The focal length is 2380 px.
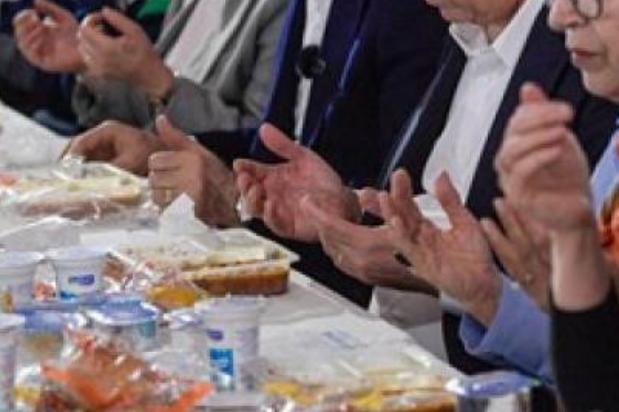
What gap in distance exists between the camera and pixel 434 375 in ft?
8.58

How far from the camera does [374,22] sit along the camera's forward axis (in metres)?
3.96

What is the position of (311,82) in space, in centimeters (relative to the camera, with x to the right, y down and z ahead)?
(0, -21, 412)

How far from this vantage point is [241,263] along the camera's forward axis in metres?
3.19

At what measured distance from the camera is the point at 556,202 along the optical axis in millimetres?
2380

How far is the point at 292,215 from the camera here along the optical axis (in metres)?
3.46

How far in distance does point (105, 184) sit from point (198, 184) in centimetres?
17

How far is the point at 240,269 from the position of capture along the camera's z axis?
315cm

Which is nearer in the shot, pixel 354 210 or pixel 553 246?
pixel 553 246

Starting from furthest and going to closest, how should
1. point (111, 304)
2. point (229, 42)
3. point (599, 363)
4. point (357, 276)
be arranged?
point (229, 42)
point (357, 276)
point (111, 304)
point (599, 363)

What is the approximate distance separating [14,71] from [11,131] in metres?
1.08

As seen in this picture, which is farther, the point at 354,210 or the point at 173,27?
the point at 173,27

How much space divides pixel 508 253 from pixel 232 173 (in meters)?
1.18

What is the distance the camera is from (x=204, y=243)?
3407 mm

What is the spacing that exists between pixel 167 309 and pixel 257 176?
1.92ft

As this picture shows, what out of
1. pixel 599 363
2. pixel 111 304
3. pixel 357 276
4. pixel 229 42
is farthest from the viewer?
pixel 229 42

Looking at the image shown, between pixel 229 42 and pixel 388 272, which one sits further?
pixel 229 42

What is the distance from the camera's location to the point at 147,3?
523 cm

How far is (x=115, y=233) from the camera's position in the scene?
3.55m

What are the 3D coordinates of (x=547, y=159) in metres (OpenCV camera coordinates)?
(0.24, -0.05, 2.38)

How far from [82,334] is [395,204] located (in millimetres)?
500

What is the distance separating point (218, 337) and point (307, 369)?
0.45 feet

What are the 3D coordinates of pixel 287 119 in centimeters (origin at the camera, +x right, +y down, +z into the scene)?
(-4, -15, 422)
